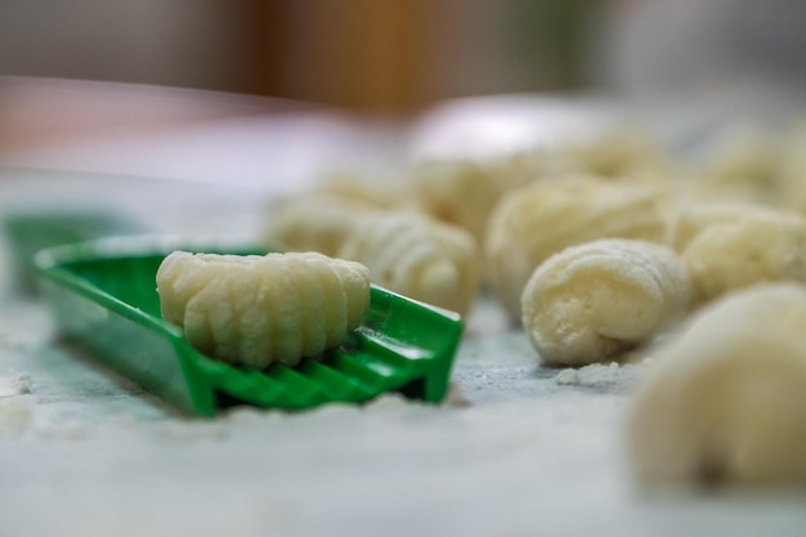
- depth order the point at (x=430, y=237) vs the point at (x=358, y=336) - farther: The point at (x=430, y=237).
- the green plastic tool at (x=201, y=383) distance to camera: 26.1 centimetres.
- measured depth of the raw gnocchi dough piece at (x=263, y=303): 26.6 centimetres.
- depth of the point at (x=607, y=334): 29.0 centimetres.
